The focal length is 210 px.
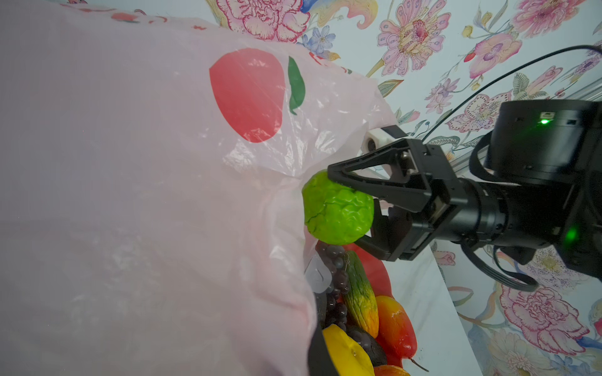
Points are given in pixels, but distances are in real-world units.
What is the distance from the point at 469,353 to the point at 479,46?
0.685 m

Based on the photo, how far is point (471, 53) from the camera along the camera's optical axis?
469mm

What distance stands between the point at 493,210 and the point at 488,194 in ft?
0.045

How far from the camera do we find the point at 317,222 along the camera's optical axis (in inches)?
7.32

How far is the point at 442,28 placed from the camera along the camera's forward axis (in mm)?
428

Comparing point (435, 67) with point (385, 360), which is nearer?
point (385, 360)

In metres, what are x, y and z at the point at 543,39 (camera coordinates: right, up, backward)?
(0.531, 0.289, -0.456)

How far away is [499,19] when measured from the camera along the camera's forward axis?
1.380 feet

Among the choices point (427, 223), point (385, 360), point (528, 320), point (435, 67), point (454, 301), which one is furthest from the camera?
point (454, 301)

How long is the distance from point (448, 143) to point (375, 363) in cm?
66.2

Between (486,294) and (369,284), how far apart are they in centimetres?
52.4

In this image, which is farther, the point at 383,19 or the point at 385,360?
the point at 383,19

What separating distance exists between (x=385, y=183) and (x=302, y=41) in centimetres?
36.9

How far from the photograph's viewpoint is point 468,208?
18.1 cm

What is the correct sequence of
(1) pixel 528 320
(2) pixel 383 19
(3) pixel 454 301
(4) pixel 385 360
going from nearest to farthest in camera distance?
1. (4) pixel 385 360
2. (2) pixel 383 19
3. (1) pixel 528 320
4. (3) pixel 454 301

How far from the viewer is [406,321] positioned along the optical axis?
32.6 centimetres

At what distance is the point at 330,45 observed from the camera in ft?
1.420

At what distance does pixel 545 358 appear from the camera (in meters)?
0.503

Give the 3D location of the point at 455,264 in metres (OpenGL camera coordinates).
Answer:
(0.517, -0.250, -0.691)

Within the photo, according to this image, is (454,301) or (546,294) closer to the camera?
(546,294)

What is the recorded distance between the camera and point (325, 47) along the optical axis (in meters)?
0.436

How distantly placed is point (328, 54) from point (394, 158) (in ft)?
1.127

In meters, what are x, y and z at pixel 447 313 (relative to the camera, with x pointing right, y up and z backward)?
(0.397, -0.325, -0.558)
